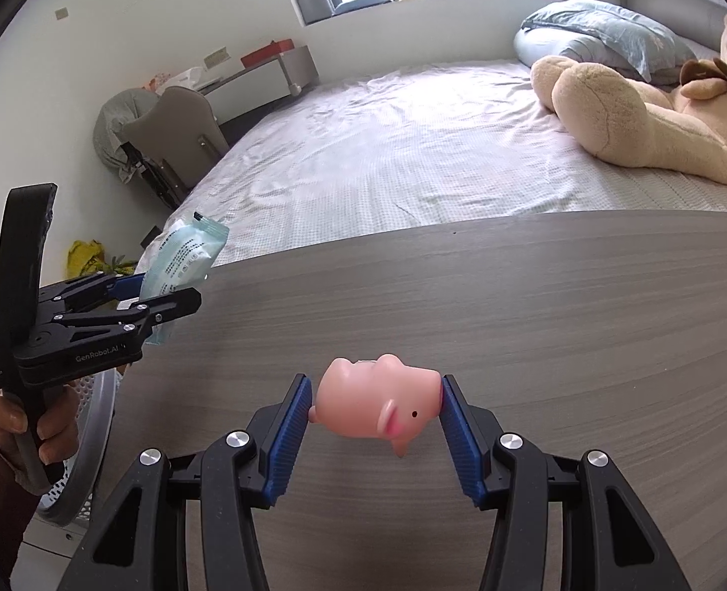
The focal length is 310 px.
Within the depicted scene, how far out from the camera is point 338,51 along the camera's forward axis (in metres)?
1.228

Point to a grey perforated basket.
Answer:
[92, 435]

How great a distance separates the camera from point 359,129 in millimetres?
701

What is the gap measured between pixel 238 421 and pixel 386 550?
122mm

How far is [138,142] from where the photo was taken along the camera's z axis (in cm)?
96.5

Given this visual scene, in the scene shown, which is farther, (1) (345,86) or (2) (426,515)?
(1) (345,86)

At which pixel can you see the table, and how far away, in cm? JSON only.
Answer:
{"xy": [525, 294], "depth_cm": 17.6}

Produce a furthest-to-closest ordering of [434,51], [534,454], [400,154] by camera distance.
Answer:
1. [434,51]
2. [400,154]
3. [534,454]

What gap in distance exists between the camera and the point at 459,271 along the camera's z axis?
0.203 metres

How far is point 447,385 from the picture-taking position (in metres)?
0.106

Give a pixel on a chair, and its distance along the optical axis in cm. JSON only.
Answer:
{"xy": [174, 124], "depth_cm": 92.6}

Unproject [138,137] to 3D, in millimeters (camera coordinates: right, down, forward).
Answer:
(-982, -690, 936)

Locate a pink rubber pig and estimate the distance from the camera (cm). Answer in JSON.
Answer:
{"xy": [377, 402], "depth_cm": 9.8}

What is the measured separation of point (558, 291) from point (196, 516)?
0.277 metres

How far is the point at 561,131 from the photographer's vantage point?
1.591 feet

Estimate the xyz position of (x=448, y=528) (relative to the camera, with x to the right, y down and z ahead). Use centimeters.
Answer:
(3.9, 10.8, 10.9)

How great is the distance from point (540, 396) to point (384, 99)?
1.009m

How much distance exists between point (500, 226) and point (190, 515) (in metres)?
0.308

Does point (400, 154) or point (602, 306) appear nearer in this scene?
point (602, 306)

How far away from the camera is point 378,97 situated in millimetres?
887

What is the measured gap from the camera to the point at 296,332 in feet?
0.698
